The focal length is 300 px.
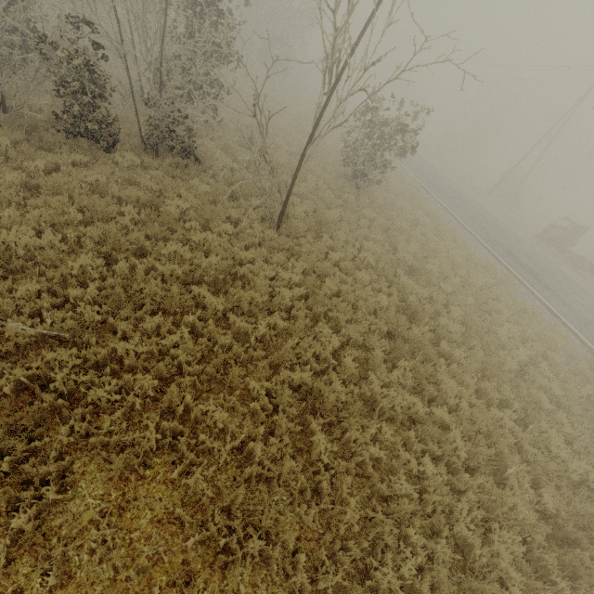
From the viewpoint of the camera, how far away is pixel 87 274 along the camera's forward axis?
19.7ft

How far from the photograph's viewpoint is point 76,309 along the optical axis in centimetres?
517

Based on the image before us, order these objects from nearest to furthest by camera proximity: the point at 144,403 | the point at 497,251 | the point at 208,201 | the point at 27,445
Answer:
the point at 27,445 < the point at 144,403 < the point at 208,201 < the point at 497,251

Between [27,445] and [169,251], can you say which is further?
[169,251]

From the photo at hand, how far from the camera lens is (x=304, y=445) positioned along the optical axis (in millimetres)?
5402

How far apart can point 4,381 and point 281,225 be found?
8170 millimetres

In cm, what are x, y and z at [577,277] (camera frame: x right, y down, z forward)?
(1917, -130, 2028)

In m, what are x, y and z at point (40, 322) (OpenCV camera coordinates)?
(-4.57, 0.45, 5.29)

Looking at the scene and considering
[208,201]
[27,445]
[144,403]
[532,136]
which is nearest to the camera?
[27,445]

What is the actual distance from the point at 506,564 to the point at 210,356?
6.04 meters

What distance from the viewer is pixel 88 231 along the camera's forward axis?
6781 millimetres

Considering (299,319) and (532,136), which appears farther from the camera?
(532,136)

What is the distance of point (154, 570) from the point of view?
3615 mm

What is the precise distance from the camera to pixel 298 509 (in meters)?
4.48

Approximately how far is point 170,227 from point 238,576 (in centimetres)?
741

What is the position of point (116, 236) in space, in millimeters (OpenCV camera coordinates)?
(-4096, -1379, 6738)

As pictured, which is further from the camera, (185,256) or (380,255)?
(380,255)

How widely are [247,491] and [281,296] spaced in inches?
181

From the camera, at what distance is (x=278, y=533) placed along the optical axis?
432cm

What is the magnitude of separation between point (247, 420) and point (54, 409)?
9.54 ft

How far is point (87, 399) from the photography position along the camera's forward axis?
425 centimetres

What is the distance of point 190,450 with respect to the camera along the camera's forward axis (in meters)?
4.68
